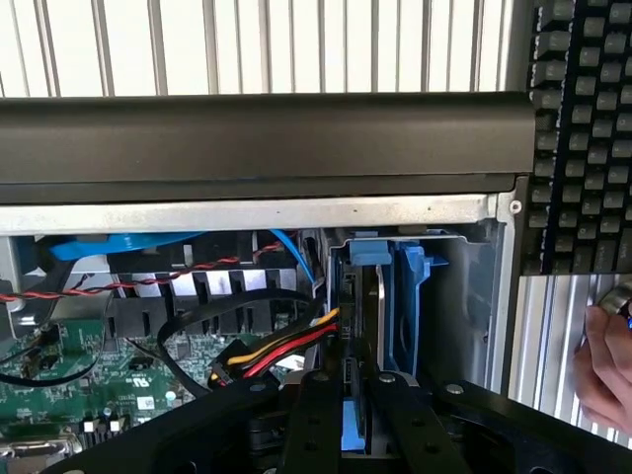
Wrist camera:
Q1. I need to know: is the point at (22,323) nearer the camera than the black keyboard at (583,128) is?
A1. Yes

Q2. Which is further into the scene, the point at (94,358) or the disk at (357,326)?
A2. point at (94,358)

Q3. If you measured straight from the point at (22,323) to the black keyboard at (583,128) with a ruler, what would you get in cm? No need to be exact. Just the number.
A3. 36

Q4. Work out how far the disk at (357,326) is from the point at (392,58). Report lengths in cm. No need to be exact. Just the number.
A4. 22

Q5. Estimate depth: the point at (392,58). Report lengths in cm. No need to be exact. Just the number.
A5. 30

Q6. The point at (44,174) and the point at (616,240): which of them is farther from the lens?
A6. point at (616,240)

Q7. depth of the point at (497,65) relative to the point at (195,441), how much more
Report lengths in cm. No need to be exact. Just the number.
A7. 22

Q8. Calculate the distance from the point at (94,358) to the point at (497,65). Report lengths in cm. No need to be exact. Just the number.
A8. 40

